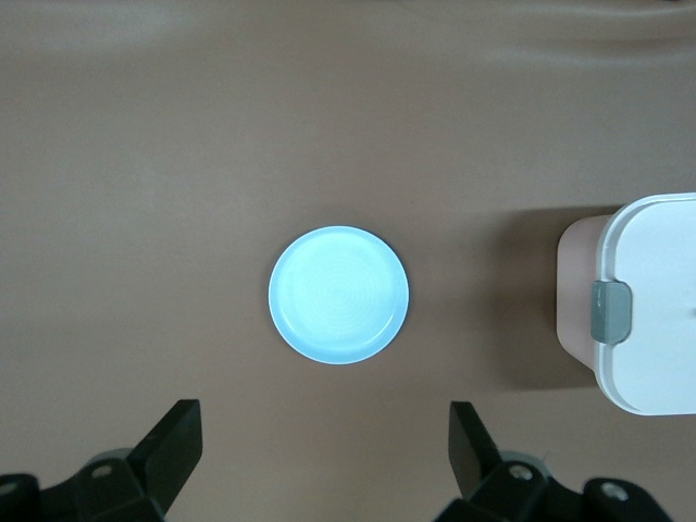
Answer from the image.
Would the gripper's fingertips need to travel more than 20 cm in a straight line to reach the large white rounded-rectangular plastic box at pixel (626, 263)?
A. No
B. Yes
B. Yes
Is the large white rounded-rectangular plastic box at pixel (626, 263) found to the left or right of the light blue plate at pixel (339, 283) in this wrist-cam image?
A. right
B. left
A. right
Would the fingertips stop short of being level with the light blue plate at pixel (339, 283) if the gripper moved 30 cm the way it points?
A. Yes
B. No
A. Yes
